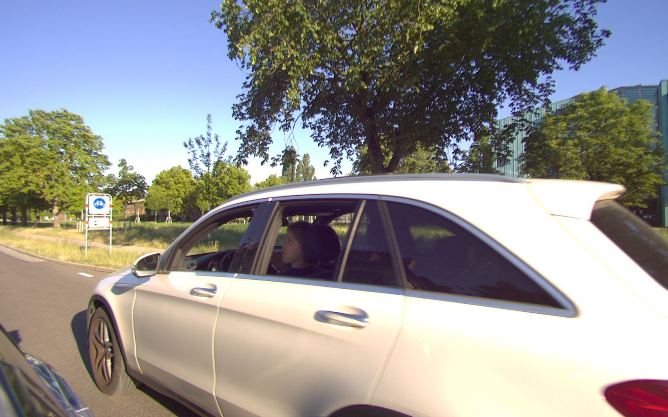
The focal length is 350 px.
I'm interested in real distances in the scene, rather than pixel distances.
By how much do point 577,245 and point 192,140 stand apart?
1660cm

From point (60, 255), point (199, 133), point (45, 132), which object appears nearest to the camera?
point (60, 255)

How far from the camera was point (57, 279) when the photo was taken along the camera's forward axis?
26.3ft

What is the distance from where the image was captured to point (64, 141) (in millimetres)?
35627

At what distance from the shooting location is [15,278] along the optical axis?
8.29 meters

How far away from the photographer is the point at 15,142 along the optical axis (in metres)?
32.5

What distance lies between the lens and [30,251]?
48.9 feet

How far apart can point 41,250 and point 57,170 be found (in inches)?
939

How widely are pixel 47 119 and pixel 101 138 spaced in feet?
15.8

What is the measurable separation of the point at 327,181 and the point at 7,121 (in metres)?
44.1

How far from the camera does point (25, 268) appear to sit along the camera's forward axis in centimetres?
1005

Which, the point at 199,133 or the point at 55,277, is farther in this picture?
the point at 199,133

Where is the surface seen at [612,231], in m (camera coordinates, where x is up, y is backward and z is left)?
(-0.13, -1.91, -1.56)

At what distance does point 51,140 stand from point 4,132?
3.57 meters

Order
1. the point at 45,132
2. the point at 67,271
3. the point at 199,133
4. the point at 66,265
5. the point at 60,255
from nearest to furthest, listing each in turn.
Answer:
the point at 67,271
the point at 66,265
the point at 60,255
the point at 199,133
the point at 45,132

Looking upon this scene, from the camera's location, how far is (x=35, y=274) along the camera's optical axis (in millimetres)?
8892

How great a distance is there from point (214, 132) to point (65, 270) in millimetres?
9041

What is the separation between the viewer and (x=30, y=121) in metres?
34.2

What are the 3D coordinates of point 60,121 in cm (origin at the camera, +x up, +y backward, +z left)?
(850, -3520, 2721)

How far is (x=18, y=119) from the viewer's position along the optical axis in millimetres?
33008

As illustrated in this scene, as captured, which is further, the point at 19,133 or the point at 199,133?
the point at 19,133

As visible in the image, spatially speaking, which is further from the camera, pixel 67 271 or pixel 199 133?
pixel 199 133

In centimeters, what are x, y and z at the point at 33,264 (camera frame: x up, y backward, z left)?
(-173, -1073, 912)
